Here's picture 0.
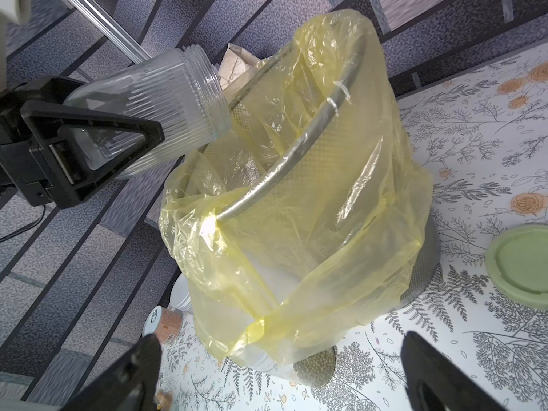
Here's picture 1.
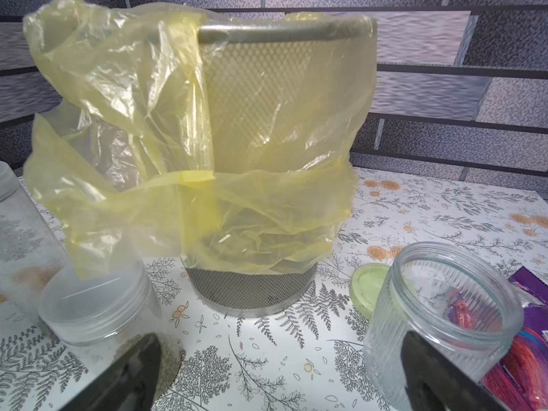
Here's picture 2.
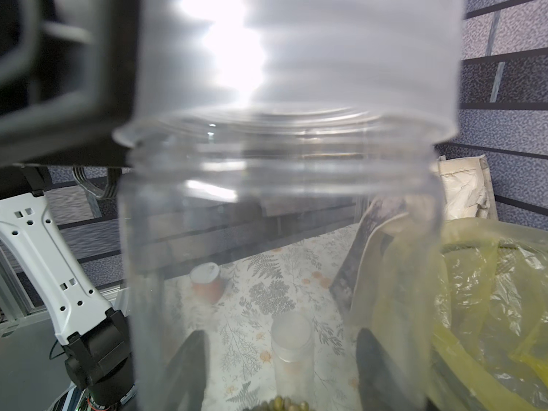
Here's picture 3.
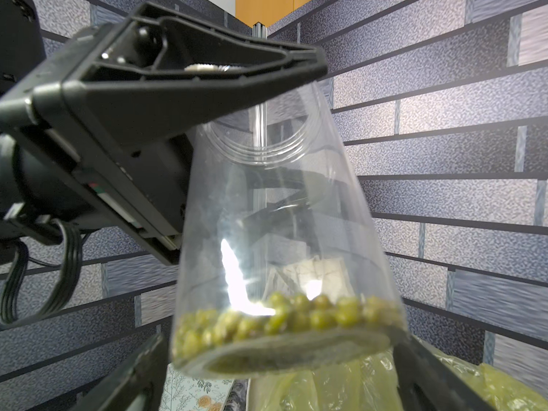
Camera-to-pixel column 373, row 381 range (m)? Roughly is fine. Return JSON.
{"result_m": 0.26}
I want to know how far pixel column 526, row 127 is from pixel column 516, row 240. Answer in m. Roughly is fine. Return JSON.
{"result_m": 0.18}
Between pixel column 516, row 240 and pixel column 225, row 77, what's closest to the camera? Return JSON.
{"result": "pixel column 225, row 77"}
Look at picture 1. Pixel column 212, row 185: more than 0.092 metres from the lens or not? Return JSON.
{"result": true}
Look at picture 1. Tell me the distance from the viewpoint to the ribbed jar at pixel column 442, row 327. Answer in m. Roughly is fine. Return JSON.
{"result_m": 0.15}
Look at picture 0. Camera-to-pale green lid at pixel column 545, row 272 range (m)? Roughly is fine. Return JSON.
{"result_m": 0.23}
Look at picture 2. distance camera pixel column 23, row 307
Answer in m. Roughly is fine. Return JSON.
{"result_m": 0.59}
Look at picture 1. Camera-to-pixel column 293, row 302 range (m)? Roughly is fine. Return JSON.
{"result_m": 0.31}
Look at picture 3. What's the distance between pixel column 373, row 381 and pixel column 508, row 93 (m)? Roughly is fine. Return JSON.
{"result_m": 0.50}
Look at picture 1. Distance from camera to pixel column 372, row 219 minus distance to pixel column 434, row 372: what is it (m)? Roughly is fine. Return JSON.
{"result_m": 0.38}
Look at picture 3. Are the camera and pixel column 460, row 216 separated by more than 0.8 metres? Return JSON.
{"result": false}
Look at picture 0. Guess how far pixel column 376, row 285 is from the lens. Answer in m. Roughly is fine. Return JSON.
{"result_m": 0.19}
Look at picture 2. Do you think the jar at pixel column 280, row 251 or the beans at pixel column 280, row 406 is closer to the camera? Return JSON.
{"result": "beans"}
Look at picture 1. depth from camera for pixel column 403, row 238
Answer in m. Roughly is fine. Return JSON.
{"result_m": 0.41}
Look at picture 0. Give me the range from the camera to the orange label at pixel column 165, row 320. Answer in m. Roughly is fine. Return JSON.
{"result_m": 0.61}
